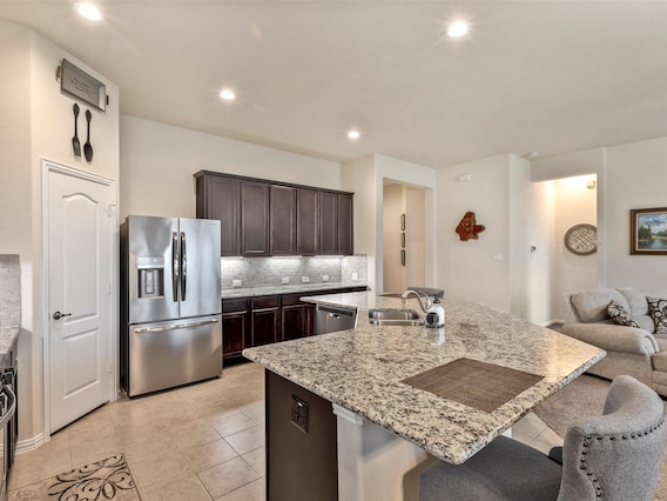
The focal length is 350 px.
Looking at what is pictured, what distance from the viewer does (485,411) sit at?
107 cm

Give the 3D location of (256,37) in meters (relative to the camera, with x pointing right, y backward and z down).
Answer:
(-0.58, -2.57, -1.59)

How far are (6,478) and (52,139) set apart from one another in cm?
227

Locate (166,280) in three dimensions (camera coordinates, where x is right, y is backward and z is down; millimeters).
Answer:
(-1703, -3466, 304)

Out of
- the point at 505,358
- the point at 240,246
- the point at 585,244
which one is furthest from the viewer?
the point at 585,244

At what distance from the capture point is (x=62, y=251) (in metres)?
2.70

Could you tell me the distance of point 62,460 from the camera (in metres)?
2.31

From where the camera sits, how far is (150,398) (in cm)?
333

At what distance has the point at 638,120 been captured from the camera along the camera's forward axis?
4.41m

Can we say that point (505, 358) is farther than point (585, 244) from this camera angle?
No

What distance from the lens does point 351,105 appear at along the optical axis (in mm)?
3773

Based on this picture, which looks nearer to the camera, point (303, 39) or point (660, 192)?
point (303, 39)

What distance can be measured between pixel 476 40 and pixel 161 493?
3766 millimetres

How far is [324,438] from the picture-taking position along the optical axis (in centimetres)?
136

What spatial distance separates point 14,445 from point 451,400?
291 cm

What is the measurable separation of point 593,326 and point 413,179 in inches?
140

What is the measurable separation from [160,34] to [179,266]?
2.05 meters

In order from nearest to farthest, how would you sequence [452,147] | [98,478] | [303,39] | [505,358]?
[505,358] → [98,478] → [303,39] → [452,147]

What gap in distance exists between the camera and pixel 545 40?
2.71 meters

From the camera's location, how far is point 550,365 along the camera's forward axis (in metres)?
1.49

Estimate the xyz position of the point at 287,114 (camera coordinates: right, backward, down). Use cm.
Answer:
(-54, -400, -157)

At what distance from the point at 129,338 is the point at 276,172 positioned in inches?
122

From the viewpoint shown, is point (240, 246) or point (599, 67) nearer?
point (599, 67)
